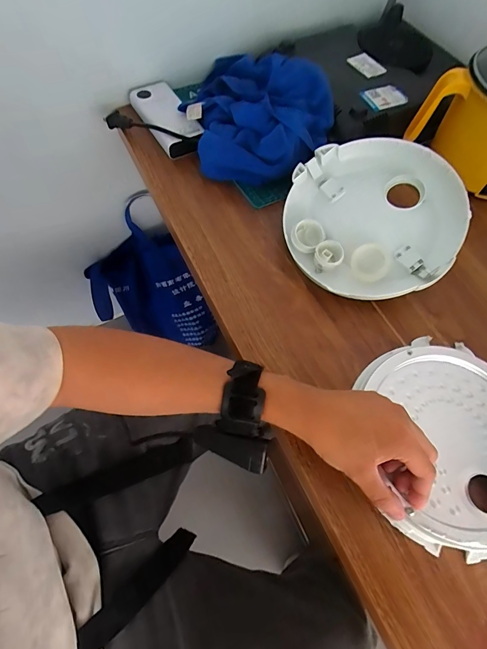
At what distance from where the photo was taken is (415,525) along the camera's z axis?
12.60 inches

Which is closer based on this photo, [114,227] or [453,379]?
[453,379]

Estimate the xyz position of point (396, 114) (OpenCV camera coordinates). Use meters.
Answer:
(0.224, -0.309, 0.531)

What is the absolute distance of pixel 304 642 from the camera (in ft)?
1.441

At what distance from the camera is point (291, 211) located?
0.455 m

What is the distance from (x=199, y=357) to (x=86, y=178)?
548 millimetres

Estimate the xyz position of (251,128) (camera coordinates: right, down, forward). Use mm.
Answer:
(11, -269, 493)

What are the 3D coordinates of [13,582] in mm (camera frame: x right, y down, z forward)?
(-185, 208, 288)

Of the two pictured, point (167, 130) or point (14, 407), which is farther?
point (167, 130)

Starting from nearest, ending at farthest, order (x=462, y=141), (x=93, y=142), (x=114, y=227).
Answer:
(x=462, y=141) → (x=93, y=142) → (x=114, y=227)

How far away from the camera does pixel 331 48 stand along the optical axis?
23.03 inches

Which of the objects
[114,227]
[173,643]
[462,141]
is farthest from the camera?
[114,227]

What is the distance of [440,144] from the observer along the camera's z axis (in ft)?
1.755

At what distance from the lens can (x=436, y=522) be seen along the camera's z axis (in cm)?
31.7

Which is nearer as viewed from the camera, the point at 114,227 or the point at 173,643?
the point at 173,643

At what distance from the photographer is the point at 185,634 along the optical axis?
1.371 ft

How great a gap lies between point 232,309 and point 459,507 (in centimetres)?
29.4

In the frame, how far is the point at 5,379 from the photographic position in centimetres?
25.5

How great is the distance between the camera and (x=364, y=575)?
0.312 m

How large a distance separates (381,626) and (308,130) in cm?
55.8

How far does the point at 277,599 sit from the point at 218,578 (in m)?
0.082

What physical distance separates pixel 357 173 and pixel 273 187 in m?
0.111

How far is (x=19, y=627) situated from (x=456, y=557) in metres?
0.369
